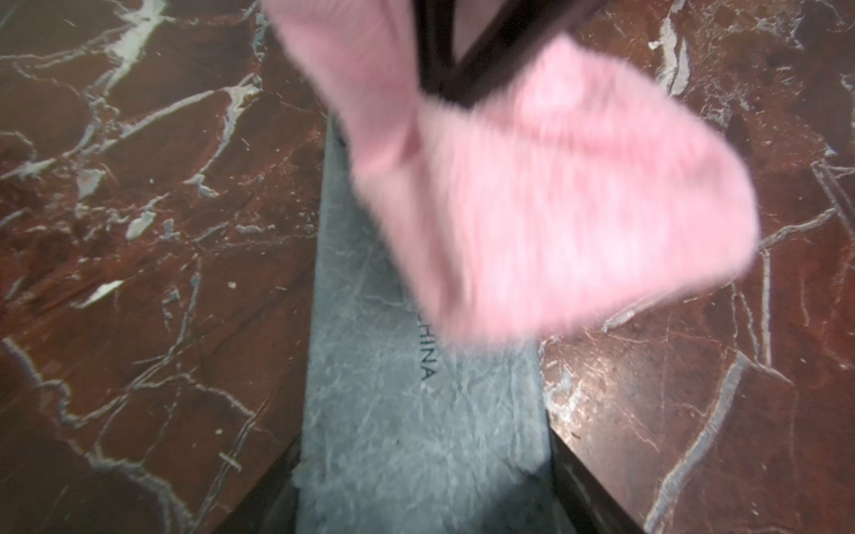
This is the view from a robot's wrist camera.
[INFO] the grey eyeglass case at (417,416) in-plane gripper correction: left: 0.1 inches, up: 0.8 inches
